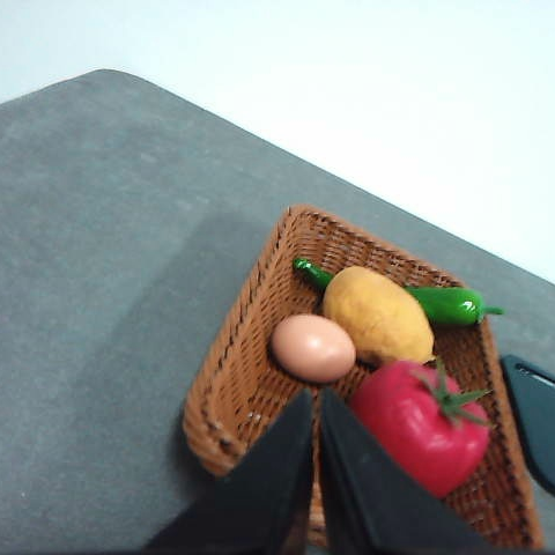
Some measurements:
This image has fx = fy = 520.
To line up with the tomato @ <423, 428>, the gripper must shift right.
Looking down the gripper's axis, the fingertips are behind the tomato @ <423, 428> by 0.13 m.
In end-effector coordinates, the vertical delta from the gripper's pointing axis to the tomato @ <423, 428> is 0.10 m down.
